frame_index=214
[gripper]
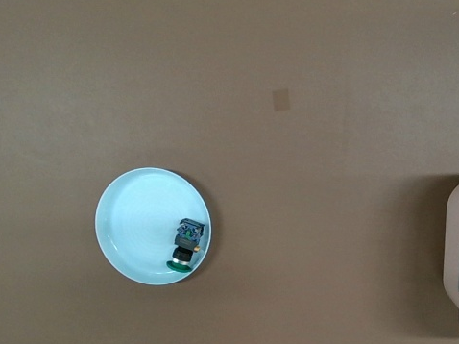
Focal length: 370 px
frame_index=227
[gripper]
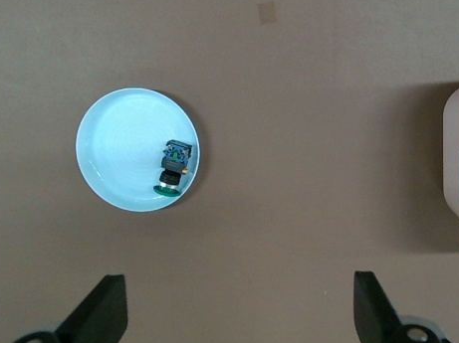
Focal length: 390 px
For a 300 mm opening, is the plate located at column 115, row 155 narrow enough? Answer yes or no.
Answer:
Yes.
